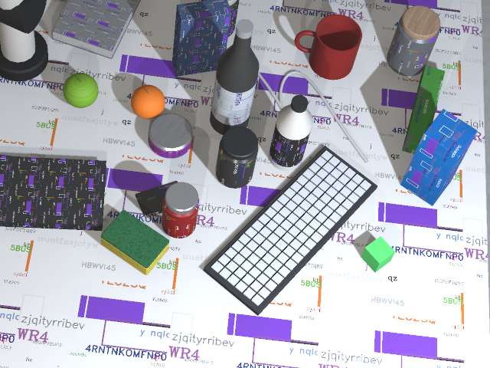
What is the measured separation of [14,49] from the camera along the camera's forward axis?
7.106 ft

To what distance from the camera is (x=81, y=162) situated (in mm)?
2125

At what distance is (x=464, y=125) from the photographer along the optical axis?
205.3cm

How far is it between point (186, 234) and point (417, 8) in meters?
0.644

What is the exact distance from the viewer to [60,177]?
210.5 centimetres

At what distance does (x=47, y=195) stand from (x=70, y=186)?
4.5 cm

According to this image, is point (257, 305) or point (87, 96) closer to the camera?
point (257, 305)

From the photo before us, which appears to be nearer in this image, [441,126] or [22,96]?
[441,126]

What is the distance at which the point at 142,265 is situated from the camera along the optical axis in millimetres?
2023

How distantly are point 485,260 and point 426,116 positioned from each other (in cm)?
30.9

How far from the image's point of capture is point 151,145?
216.0 centimetres

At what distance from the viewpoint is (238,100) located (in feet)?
6.896

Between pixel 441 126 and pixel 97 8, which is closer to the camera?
pixel 441 126

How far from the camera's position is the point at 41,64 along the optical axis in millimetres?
2213

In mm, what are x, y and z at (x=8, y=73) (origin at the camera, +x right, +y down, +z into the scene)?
(-456, -212, 2198)

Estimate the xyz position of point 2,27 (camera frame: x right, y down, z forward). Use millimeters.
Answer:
(-451, -291, 2117)

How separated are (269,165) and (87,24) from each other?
0.467 metres
